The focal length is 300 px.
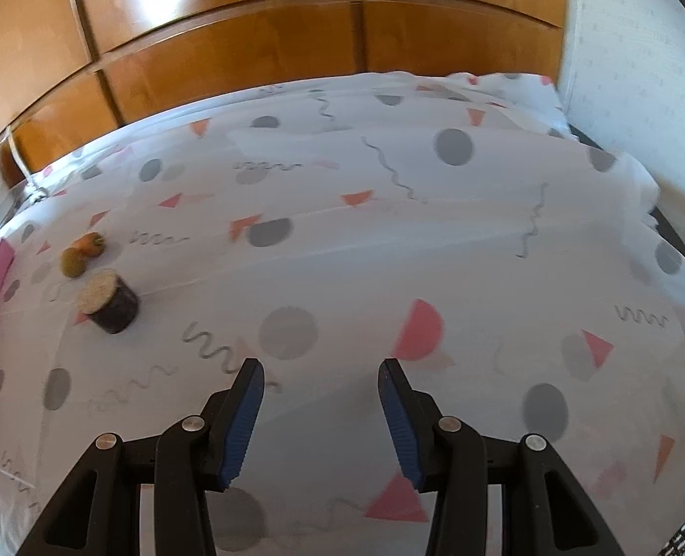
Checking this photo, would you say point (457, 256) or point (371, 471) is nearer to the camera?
point (371, 471)

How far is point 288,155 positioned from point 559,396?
0.279 meters

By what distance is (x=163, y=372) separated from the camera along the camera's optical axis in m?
0.137

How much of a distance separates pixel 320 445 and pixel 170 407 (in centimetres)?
7.7

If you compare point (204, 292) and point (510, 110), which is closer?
point (204, 292)

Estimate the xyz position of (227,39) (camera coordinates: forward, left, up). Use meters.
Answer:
(0.296, 0.148, 0.327)

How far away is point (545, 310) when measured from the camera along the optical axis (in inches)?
5.90

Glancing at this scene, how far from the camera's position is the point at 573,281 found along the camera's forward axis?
0.161m

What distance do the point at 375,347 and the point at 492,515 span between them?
0.327ft

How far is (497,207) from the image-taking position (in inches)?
7.96

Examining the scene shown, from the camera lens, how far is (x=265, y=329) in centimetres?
15.3

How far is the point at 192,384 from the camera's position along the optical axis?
0.133m

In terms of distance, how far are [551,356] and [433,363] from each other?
70 mm

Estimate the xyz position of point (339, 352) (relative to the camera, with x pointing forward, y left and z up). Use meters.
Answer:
(0.142, 0.001, -0.035)

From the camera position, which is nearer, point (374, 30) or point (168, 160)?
point (168, 160)

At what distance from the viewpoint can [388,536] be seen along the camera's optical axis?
0.086 metres

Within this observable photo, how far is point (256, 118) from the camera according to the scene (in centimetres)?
27.9

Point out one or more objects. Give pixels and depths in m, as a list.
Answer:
- patterned cloth [377,245]: 0.184 m
